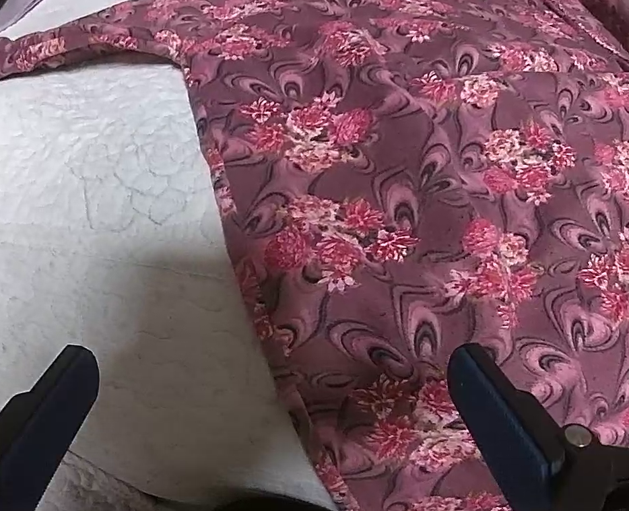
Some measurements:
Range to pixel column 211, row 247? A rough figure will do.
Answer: 20 cm
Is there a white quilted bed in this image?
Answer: Yes
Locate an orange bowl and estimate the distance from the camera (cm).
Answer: I can't see the orange bowl here.
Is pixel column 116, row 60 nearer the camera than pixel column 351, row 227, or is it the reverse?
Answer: Pixel column 351, row 227
